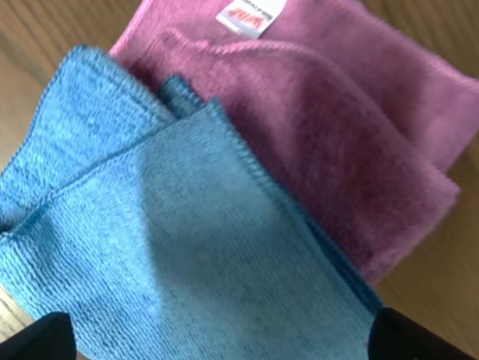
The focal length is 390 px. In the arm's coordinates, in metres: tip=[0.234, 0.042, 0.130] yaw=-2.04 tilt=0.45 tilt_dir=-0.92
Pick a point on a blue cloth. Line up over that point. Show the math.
Blue cloth: at (139, 233)
Spot straight below the gripper: (178, 266)
Error right in the image ~ -0.016 m
Error up in the image ~ 0.013 m
Image right, in the arm's axes = (cos(yaw), sin(yaw)) = (cos(-2.04), sin(-2.04)) = (-0.452, -0.892)
Image up, in the arm's axes = (-sin(yaw), cos(yaw)) = (0.892, -0.452)
Move = error right * image right + error up * image up = -0.016 * (-0.452, -0.892) + 0.013 * (0.892, -0.452) = (0.019, 0.008) m
New position = tip + move = (0.234, 0.042) + (0.019, 0.008) = (0.253, 0.050) m
Length of the move = sqrt(0.019**2 + 0.008**2) = 0.021 m
Lined up already (within 0.02 m)? 0.021 >= 0.02, so no
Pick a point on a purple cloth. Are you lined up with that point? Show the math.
Purple cloth: at (358, 115)
Spot straight below the gripper: (178, 266)
Error right in the image ~ 0.082 m
Error up in the image ~ 0.065 m
Image right, in the arm's axes = (cos(yaw), sin(yaw)) = (cos(-2.04), sin(-2.04)) = (-0.452, -0.892)
Image up, in the arm's axes = (-sin(yaw), cos(yaw)) = (0.892, -0.452)
Move = error right * image right + error up * image up = 0.082 * (-0.452, -0.892) + 0.065 * (0.892, -0.452) = (0.021, -0.103) m
New position = tip + move = (0.234, 0.042) + (0.021, -0.103) = (0.255, -0.061) m
Length of the move = sqrt(0.021**2 + (-0.103)**2) = 0.105 m
Lined up (within 0.02 m)? 0.105 >= 0.02, so no
